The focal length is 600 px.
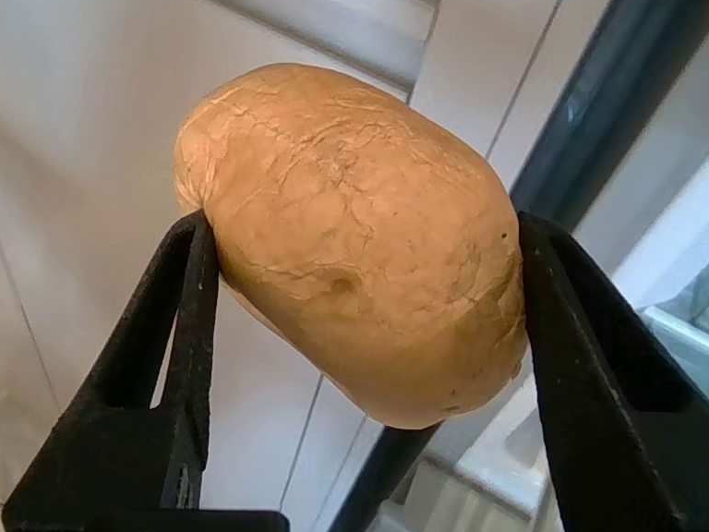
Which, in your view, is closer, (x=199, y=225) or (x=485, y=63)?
(x=199, y=225)

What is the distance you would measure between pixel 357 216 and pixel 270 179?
0.059ft

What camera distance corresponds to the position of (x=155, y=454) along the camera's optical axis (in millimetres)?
68

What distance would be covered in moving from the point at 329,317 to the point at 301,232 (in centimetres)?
1.6

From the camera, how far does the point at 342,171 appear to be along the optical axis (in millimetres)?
105

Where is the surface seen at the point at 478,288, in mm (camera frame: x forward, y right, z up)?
(105, 21, -4)

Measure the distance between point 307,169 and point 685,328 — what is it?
30.6 centimetres

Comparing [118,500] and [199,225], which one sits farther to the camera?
[199,225]

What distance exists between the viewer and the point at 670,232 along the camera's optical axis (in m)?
0.287

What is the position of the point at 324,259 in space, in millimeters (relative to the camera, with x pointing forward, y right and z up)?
(102, -5, 1)

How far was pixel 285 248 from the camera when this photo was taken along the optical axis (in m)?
0.104

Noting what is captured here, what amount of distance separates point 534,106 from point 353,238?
0.224 meters

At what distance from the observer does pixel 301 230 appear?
103 mm

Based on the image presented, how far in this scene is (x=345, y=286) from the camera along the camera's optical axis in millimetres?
103

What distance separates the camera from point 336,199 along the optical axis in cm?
10.3

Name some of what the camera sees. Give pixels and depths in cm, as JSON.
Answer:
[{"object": "potato", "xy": [360, 241], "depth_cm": 10.1}]

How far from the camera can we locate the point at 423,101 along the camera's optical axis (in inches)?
12.57
